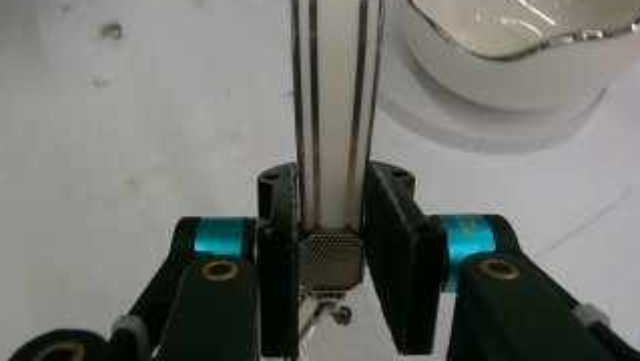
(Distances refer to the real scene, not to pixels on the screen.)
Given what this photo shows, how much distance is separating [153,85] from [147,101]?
15 mm

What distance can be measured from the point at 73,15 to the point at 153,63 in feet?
0.31

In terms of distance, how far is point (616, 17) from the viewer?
0.23 metres

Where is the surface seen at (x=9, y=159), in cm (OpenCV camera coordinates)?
(-19.8, -1.4, 26.3)

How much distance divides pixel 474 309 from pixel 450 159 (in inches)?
8.50

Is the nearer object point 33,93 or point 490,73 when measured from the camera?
point 490,73

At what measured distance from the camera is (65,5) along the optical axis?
343 millimetres

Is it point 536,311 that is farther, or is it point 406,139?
point 406,139

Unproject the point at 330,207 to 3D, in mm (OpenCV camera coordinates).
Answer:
(2, 6, 91)

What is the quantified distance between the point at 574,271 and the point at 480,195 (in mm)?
60

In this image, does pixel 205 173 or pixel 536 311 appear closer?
pixel 536 311

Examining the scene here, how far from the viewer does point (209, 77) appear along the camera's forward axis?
0.30m

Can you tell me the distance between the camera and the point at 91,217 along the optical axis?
0.24 metres

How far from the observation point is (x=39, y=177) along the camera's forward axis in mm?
256

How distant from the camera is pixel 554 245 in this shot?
243 millimetres

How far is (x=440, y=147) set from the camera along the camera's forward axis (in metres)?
0.28

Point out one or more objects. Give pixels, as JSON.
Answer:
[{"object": "white bowl", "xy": [542, 35]}]

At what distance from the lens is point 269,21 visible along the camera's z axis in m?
0.34
